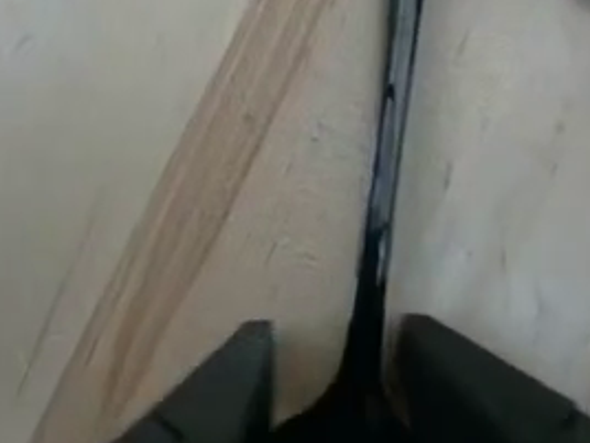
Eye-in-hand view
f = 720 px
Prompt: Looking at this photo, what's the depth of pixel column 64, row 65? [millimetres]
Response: 110 millimetres

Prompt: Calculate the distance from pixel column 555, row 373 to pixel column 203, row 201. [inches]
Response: 2.3 inches

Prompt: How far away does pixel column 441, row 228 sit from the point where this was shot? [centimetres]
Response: 10.8 centimetres

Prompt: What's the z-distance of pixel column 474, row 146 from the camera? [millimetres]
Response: 109 millimetres

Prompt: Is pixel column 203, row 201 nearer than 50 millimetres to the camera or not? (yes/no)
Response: No

